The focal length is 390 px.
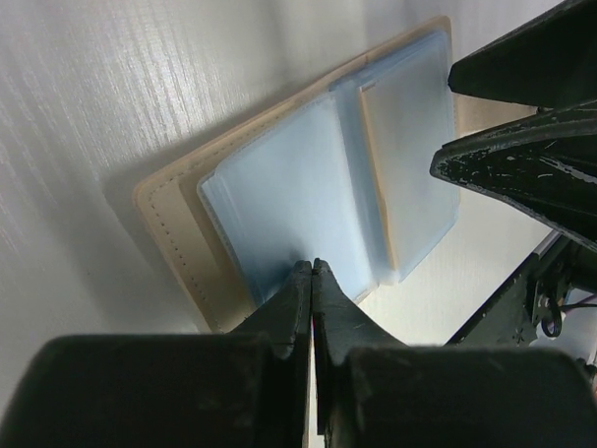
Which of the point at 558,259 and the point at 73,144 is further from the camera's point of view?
the point at 558,259

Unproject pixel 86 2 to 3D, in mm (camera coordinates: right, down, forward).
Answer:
(-48, -50, 87)

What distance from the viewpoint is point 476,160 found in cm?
12.7

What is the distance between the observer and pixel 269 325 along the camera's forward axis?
0.085 meters

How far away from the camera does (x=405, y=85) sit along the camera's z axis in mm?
155

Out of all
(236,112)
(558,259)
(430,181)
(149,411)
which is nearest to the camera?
(149,411)

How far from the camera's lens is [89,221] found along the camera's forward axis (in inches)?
3.94

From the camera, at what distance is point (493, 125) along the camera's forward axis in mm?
224

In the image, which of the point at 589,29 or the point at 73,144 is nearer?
the point at 73,144

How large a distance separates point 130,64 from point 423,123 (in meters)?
0.120

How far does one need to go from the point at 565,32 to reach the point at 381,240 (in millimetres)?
104

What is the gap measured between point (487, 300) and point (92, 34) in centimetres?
32.0

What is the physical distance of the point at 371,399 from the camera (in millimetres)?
31

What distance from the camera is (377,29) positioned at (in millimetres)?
147

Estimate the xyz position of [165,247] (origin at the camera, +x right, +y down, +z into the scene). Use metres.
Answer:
(-0.039, 0.007, 0.114)

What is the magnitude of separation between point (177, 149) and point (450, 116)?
13.3 cm

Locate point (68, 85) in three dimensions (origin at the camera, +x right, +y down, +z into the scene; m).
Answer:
(-0.053, -0.032, 0.089)

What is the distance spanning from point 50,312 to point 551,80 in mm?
190

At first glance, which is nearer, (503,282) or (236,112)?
(236,112)

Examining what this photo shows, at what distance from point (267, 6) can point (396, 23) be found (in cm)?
6.4

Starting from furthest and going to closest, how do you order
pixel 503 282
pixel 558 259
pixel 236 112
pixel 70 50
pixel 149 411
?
1. pixel 558 259
2. pixel 503 282
3. pixel 236 112
4. pixel 70 50
5. pixel 149 411

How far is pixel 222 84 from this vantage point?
0.371ft

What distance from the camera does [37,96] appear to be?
0.086 m
